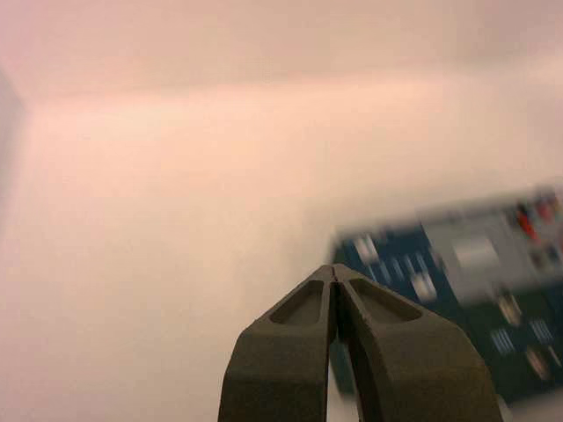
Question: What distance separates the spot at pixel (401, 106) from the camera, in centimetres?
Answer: Approximately 68.3 cm.

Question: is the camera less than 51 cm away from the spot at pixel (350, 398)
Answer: Yes.

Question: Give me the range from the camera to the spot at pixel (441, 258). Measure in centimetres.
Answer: Roughly 42.4 cm.

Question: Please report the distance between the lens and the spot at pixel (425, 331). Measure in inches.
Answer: Roughly 3.2 in from the viewpoint.

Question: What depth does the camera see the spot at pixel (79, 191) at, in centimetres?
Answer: Depth: 57.0 cm.

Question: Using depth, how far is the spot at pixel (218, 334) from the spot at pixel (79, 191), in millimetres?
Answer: About 303 mm apart.

